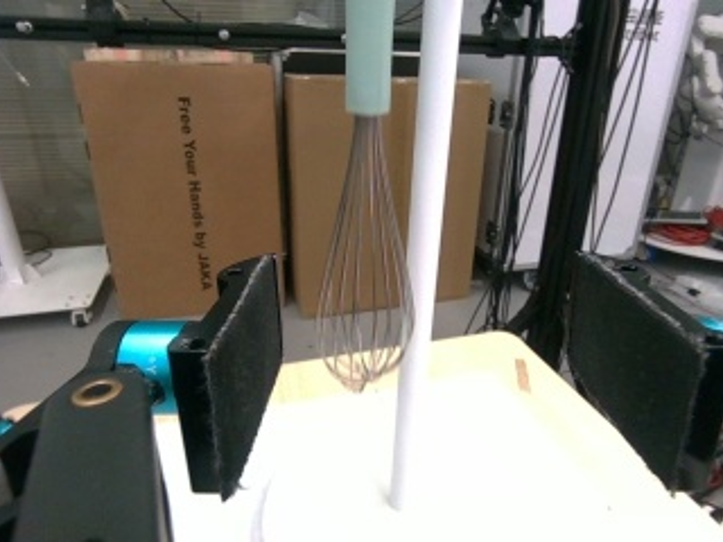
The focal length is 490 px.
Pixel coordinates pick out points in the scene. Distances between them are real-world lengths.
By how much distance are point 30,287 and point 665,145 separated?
3.26m

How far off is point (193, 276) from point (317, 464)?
1654 millimetres

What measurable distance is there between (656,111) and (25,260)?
286.0 cm

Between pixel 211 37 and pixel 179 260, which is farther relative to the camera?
pixel 179 260

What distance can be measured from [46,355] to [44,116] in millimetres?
1175

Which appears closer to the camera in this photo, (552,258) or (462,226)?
(552,258)

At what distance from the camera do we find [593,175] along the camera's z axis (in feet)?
4.05

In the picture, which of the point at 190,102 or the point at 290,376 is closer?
the point at 290,376

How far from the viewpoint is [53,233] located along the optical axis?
2.45 metres

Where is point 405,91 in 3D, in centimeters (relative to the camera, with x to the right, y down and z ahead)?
(15.8, -64.1, 174.6)

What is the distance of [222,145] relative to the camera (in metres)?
1.78

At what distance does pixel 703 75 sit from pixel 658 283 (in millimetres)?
1015

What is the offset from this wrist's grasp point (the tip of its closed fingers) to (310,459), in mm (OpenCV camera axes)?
(-54, 153, 302)

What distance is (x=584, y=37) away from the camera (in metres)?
1.12

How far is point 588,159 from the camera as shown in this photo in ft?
3.96

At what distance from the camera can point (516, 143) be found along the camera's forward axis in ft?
3.97

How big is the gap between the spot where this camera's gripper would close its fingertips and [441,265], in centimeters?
201.5

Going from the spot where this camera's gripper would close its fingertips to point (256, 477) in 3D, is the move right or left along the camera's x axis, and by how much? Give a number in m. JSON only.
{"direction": "left", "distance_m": 0.099}

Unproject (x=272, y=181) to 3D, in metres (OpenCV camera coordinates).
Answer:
(-0.340, -0.341, 1.887)

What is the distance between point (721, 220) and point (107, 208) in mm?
2885

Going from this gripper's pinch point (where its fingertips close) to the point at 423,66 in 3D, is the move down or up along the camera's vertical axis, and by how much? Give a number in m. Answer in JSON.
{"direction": "up", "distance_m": 0.106}

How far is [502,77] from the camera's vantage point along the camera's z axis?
2.10 meters

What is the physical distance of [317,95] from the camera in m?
1.69

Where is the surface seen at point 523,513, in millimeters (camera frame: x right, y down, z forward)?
(121, 182, 364)

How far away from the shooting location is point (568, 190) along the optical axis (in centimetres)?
125.4

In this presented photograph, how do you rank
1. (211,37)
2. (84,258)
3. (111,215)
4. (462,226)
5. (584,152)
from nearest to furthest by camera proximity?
(211,37)
(584,152)
(111,215)
(462,226)
(84,258)

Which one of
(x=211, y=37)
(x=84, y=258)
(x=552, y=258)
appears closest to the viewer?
(x=211, y=37)
